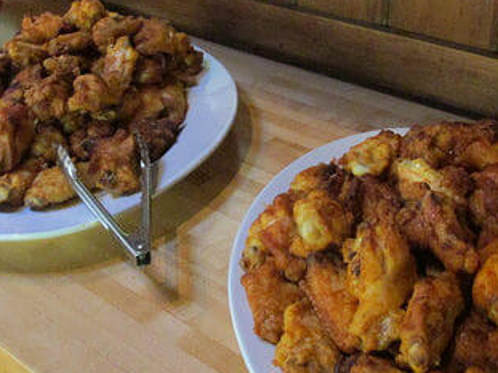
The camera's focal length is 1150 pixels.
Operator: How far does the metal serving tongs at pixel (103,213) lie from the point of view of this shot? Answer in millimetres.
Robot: 1035 mm
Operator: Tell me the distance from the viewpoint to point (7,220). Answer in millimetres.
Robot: 1044 mm
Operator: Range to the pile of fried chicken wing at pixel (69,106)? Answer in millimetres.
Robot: 1132 mm
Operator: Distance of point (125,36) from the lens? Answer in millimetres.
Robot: 1232 mm
